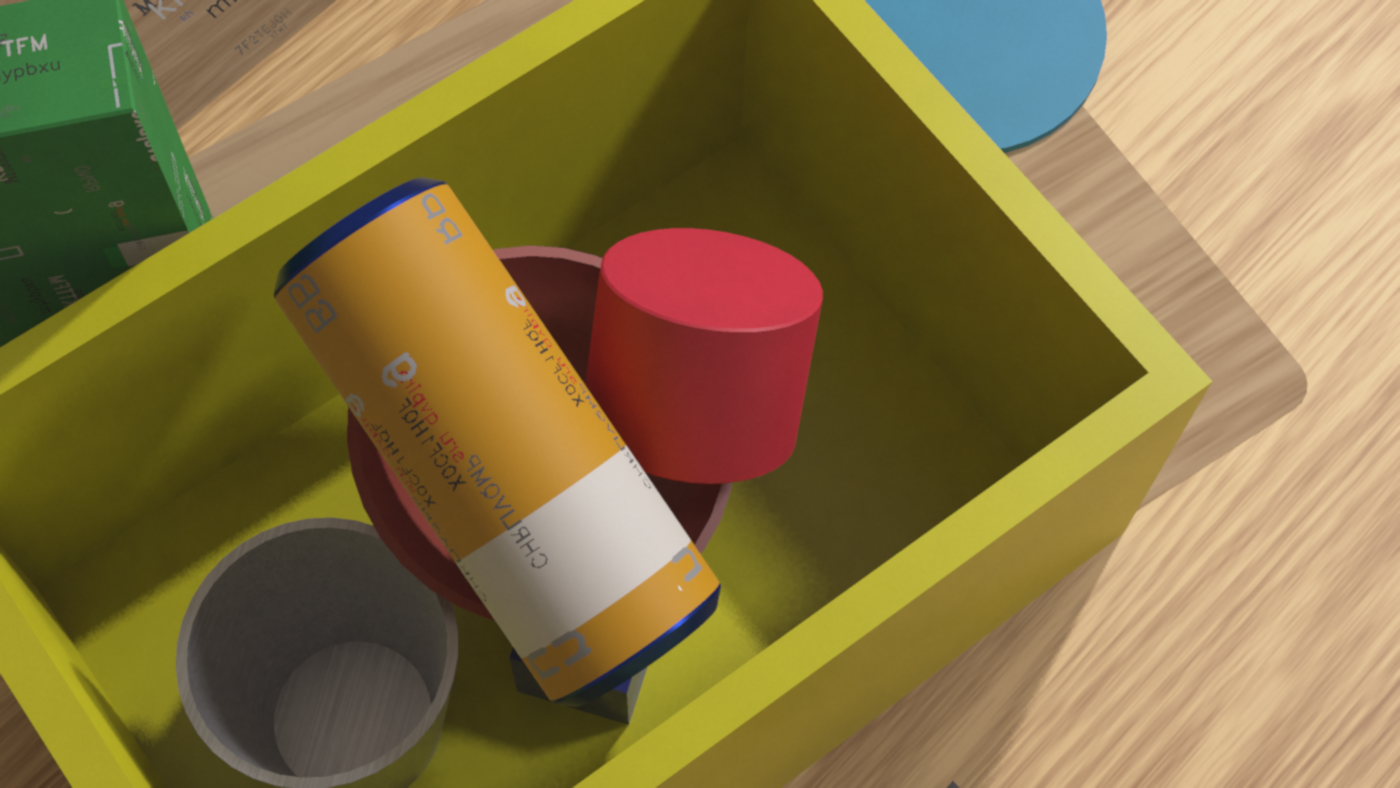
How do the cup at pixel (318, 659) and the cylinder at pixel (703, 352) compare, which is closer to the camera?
The cylinder is in front.
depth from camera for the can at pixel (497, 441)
The depth is 51.7 centimetres.
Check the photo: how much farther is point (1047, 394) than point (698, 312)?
Depth difference is 9.3 centimetres.
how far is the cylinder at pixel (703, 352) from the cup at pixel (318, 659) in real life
I'd say 18.7 centimetres.
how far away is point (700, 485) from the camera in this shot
Somewhere near 60.5 centimetres.
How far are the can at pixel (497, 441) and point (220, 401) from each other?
approx 15.6 centimetres
